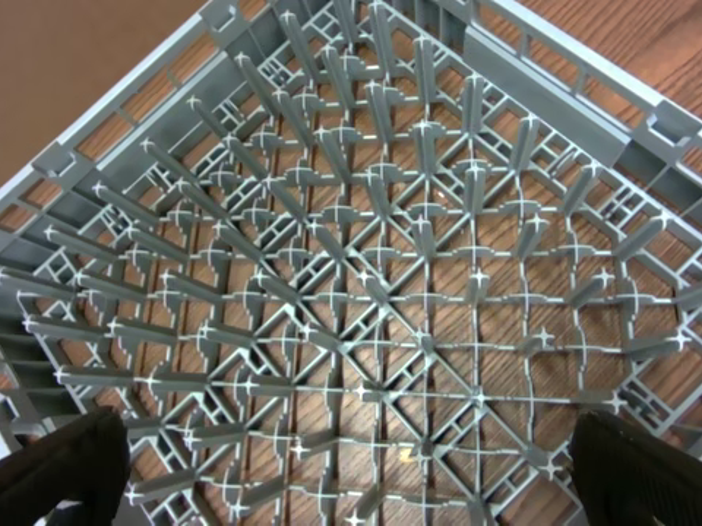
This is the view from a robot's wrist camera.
how far away is the grey dishwasher rack at (369, 263) from the camera in this shot
Roughly is fine.
=> About 16 in.
Work out how far the grey dishwasher rack at (369, 263) is from pixel (195, 366). Roughly is fine.
=> About 7 in.
What is the depth value of pixel (177, 401)? Roughly is fine.
=> About 16 in.
How far away does pixel (35, 288) sit from the point where this was shot? Roughly is fine.
=> About 17 in.
So how far is pixel (228, 183) from pixel (35, 288)? Roughly is fine.
=> About 8 in.
What's the z-distance of pixel (19, 323) from the camera? Roughly is fine.
=> About 17 in.
